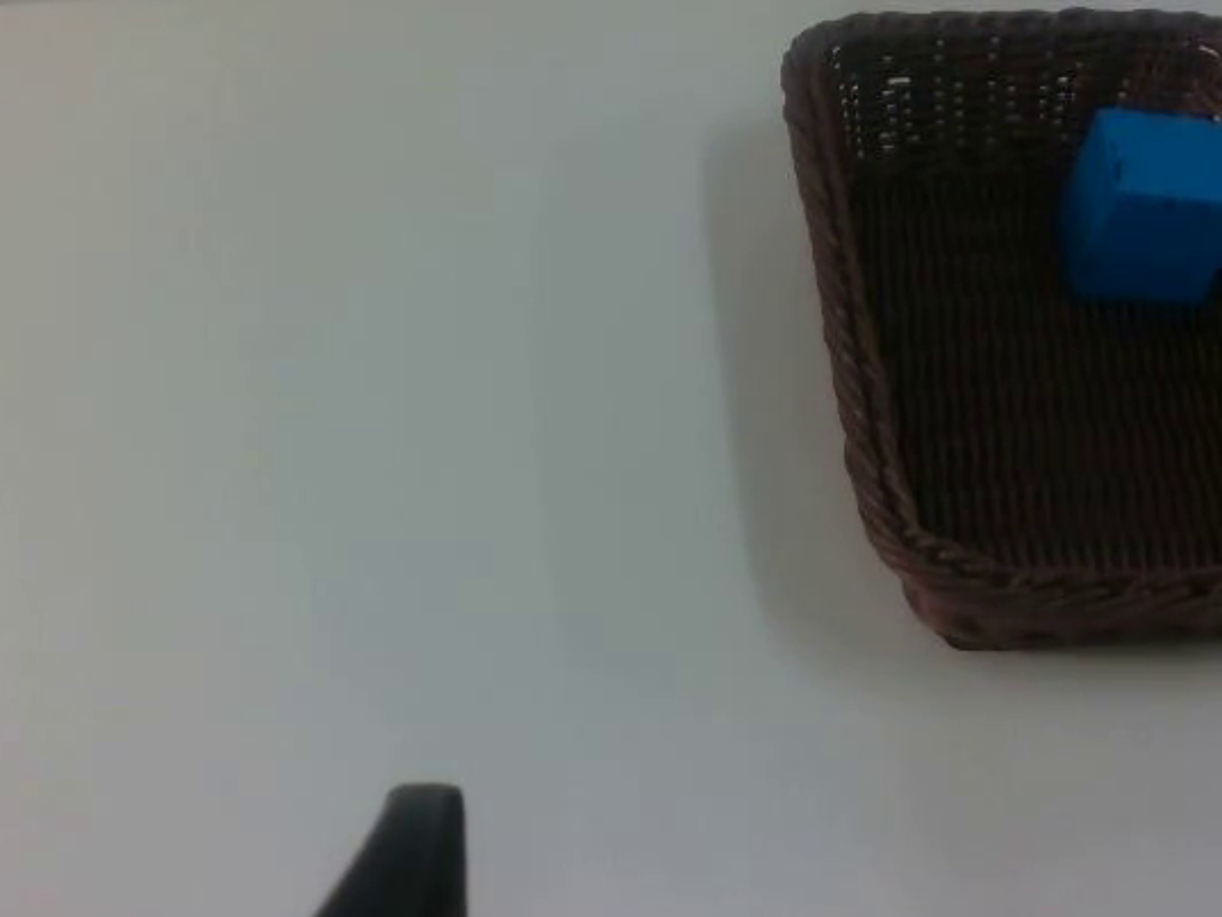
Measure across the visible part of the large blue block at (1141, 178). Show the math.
Physical size ~ 7.0 cm
Opposite edges: (1141, 112), (1141, 301)
Size in the image = 301 - 112 = 189 px
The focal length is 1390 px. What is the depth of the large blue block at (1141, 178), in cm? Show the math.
Depth = focal length * physical size / size in the image = 1390 * 7.0 / 189 = 51.5 cm
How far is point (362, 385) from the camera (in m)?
0.55
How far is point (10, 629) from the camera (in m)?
0.48
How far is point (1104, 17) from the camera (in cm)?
57.3
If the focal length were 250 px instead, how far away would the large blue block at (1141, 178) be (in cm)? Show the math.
Depth = focal length * physical size / size in the image = 250 * 7.0 / 189 = 9.3 cm
